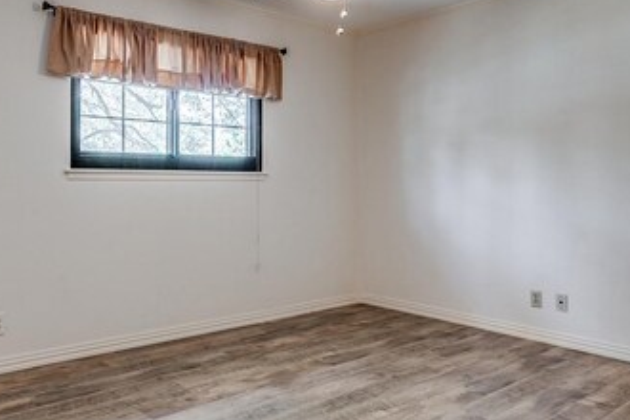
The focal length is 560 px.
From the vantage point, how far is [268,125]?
178 inches

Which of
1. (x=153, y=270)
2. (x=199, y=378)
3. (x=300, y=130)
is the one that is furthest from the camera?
(x=300, y=130)

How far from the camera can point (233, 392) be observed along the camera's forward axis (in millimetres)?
3002

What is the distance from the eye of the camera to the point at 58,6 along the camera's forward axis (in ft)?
10.5

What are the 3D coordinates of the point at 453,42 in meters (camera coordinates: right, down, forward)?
(1.08, -1.35, 4.53)

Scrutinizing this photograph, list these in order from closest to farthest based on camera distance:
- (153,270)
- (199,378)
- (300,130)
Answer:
1. (199,378)
2. (153,270)
3. (300,130)

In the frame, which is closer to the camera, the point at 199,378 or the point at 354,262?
the point at 199,378

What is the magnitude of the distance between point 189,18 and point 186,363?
2.40 metres

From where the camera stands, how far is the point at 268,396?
2.97 meters

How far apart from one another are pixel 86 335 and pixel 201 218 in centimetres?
113

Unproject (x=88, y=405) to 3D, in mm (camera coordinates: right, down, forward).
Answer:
(-1145, 976, 2749)

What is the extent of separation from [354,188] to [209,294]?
5.96 feet

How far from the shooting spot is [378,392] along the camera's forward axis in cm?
308

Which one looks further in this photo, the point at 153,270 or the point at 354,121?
the point at 354,121

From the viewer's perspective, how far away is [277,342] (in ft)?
12.9

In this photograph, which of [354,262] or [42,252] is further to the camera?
[354,262]

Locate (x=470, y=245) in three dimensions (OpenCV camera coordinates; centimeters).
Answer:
(118, 26, 455)

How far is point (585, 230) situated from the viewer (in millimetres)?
3953

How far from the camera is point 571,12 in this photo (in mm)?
3902

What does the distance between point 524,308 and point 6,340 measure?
11.4ft

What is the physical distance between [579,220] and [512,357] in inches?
40.4

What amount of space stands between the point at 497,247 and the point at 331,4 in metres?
2.24

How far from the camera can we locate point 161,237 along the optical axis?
3.85 meters
